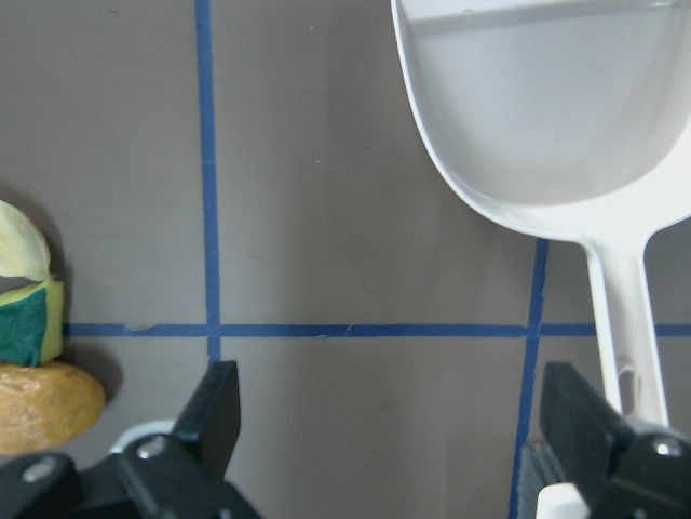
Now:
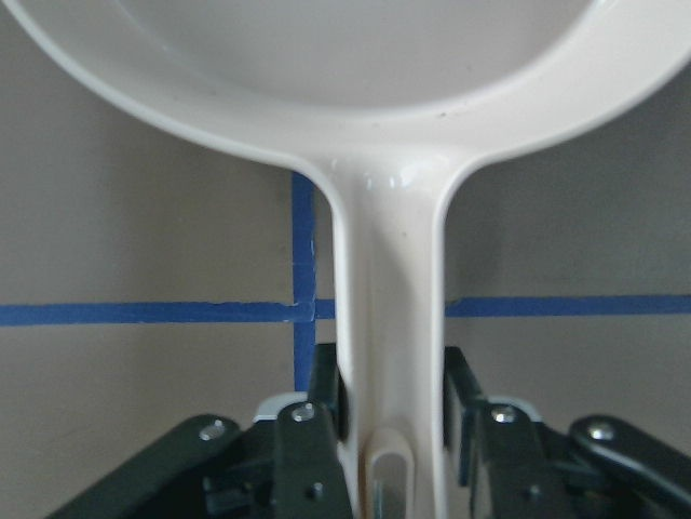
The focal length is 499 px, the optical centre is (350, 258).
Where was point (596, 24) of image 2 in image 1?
out of view
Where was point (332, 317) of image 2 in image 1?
[552, 334]
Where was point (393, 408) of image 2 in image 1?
[623, 370]
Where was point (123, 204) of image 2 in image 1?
[441, 269]
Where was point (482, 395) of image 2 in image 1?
on the gripper
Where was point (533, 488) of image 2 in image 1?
on the gripper
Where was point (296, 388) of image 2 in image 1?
[525, 378]
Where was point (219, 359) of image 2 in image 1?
[483, 359]
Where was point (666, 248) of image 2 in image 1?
out of view
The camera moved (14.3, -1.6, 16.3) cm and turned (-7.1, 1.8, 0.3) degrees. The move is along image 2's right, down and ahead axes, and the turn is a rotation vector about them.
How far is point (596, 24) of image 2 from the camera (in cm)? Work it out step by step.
In image 1: out of view, so can't triangulate
Depth by eye ≈ 17.0 cm
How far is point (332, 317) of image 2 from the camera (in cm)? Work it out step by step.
In image 1: (552, 334)
Lens distortion: small
Corrected for the turn = (552, 334) rotated by (7.1, -1.8, -0.3) degrees = (532, 270)
Disparity in x = 532 - 332 = 200 px
Pixels from centre = 532 - 350 = 182 px
Depth = (focal length × move right - pixels from centre × move ahead) / disparity = (499 × 14.3 - 182 × 16.3) / 200 = (7135.7 - 2966.6) / 200 = 4169.1 / 200 = 20.8 cm
